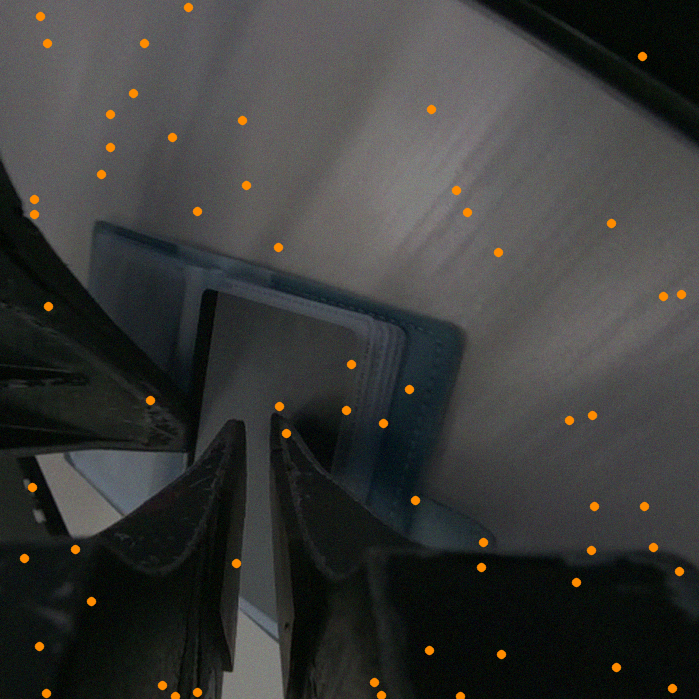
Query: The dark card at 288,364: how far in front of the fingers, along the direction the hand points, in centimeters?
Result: 1.9 cm.
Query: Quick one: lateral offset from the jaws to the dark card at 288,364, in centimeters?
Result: Right: 0.8 cm.
